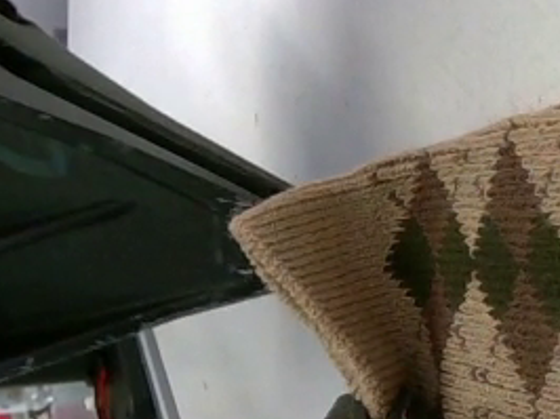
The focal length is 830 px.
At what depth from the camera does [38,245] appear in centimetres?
16.9

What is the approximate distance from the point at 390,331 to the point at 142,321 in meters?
0.05

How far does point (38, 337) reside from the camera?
6.74 inches

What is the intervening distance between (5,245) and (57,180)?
1.6 centimetres

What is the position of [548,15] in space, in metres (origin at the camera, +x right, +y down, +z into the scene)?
(0.040, -0.029, 0.122)

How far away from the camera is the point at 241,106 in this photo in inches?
10.54

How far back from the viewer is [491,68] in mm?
137

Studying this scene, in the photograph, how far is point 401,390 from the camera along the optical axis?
135 mm

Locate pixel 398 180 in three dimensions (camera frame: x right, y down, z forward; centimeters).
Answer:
(2.0, -0.5, 14.2)

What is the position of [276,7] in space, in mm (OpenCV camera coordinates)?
(0, -54, 233)

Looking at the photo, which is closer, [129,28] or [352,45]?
[352,45]

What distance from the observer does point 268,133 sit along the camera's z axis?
0.24m

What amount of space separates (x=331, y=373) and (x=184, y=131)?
72 mm

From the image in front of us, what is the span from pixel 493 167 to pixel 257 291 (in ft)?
0.20

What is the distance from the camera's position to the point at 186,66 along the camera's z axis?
33.1cm

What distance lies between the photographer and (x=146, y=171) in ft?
0.52

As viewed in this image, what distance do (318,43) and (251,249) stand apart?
78 mm

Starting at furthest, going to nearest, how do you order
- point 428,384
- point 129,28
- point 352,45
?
point 129,28 > point 352,45 > point 428,384

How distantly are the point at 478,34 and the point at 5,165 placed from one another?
0.296 ft

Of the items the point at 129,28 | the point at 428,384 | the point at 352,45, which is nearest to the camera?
the point at 428,384

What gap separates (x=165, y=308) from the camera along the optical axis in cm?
16.6

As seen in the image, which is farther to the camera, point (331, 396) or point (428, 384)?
point (331, 396)
